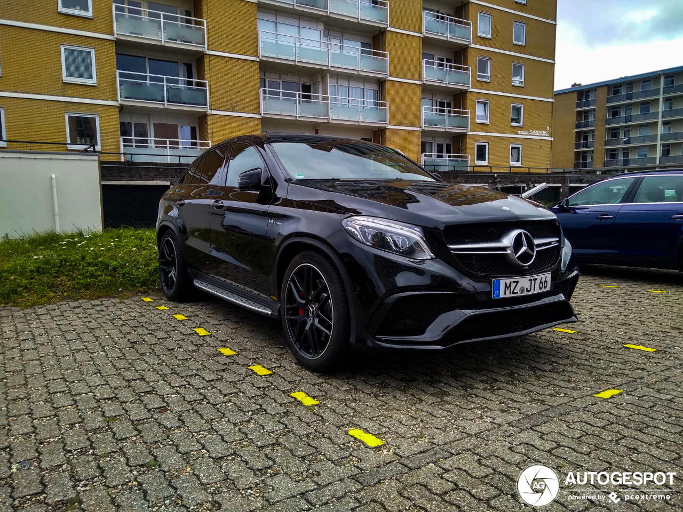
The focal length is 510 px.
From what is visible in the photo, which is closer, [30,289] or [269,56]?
[30,289]

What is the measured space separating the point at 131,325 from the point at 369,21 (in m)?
29.9

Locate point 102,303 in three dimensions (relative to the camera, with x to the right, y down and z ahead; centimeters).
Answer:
(-282, 56, 601)

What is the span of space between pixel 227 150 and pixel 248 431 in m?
3.23

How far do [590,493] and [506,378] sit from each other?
1.36 m

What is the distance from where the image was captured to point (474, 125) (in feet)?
119

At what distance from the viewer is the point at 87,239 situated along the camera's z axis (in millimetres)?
9898

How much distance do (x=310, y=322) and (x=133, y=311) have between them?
289cm

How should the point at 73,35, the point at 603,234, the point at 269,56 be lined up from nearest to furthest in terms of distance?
1. the point at 603,234
2. the point at 73,35
3. the point at 269,56

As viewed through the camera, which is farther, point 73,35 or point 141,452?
point 73,35

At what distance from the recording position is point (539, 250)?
11.6 feet

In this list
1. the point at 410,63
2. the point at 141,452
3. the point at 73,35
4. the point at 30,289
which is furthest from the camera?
the point at 410,63

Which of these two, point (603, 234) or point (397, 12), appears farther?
point (397, 12)

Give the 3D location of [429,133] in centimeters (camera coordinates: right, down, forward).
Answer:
(615, -853, 3547)

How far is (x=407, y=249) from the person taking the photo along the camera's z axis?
3.13 m

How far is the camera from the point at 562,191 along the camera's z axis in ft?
113

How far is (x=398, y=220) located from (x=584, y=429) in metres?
1.57

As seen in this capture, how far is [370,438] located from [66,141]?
24480 mm

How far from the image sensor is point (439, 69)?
3400cm

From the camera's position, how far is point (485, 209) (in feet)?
11.2

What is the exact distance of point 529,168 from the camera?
120ft

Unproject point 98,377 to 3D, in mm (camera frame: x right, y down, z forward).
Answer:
(-1714, 856, 3590)

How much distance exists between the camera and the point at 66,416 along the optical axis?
2.98 metres
